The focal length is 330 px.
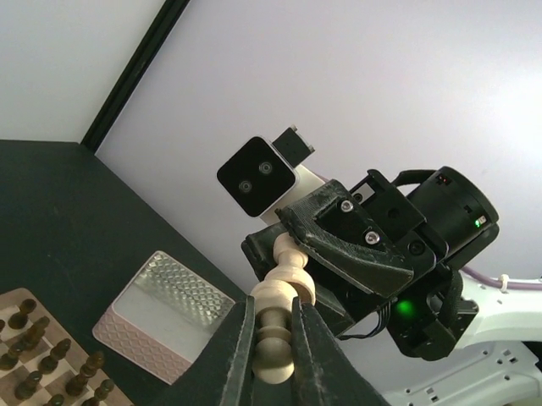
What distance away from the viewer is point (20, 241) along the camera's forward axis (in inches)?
17.88

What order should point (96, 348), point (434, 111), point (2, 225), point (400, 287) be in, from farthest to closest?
point (434, 111) → point (2, 225) → point (96, 348) → point (400, 287)

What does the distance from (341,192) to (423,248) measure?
50 millimetres

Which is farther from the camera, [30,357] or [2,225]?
[2,225]

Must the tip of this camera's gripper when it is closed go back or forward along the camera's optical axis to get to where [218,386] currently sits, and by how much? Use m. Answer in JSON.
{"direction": "back", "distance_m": 0.043}

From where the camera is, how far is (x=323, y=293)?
0.486ft

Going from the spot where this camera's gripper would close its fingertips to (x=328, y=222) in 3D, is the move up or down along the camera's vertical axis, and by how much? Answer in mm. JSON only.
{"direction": "up", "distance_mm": 24}

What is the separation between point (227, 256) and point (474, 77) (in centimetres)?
62.5

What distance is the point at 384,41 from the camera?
64.1 centimetres

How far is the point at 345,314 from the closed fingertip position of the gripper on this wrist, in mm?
76

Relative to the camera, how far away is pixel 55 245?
0.488 metres

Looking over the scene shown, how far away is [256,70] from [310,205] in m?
0.633

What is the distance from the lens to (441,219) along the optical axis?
0.738ft

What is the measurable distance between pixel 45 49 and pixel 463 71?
2.484 feet

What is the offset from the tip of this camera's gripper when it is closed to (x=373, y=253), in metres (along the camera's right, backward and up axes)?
(0.044, -0.052, 0.012)

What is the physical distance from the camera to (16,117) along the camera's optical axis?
0.619m

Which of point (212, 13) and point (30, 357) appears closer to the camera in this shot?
point (30, 357)

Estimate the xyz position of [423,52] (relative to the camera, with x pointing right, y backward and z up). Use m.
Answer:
(0.288, -0.630, 0.293)

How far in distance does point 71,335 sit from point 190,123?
19.61 inches

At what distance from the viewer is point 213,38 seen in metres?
0.714

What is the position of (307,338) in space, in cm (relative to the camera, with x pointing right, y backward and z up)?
(0.7, -6.9, -2.8)

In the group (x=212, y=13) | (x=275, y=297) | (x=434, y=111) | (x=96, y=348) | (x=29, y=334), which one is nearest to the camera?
(x=275, y=297)

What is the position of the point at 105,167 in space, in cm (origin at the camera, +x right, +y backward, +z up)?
(-38.2, -75.6, 8.7)

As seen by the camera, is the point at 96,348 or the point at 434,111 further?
the point at 434,111

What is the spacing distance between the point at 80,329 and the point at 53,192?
28.1cm

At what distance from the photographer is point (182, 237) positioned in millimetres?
738

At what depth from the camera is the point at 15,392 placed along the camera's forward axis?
29.7cm
